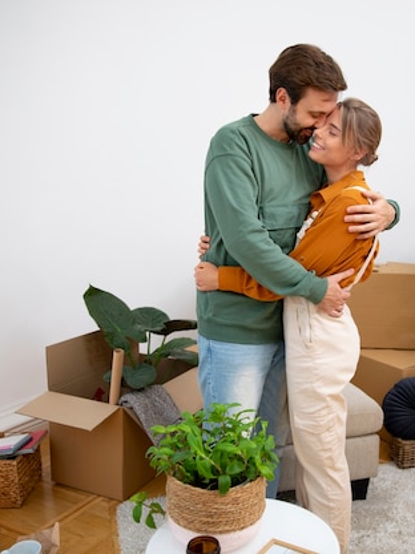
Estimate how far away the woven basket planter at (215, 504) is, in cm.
114.6
